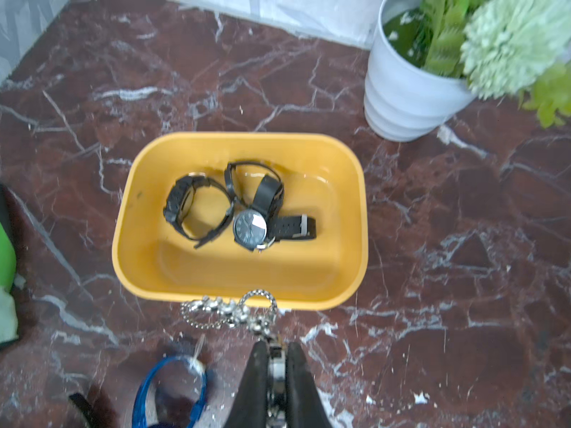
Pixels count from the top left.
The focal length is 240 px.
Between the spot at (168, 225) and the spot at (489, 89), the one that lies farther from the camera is the spot at (168, 225).
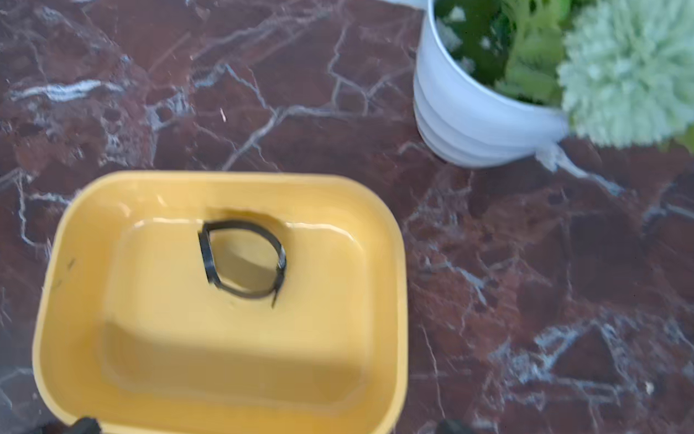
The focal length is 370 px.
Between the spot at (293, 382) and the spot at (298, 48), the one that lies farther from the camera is the spot at (298, 48).
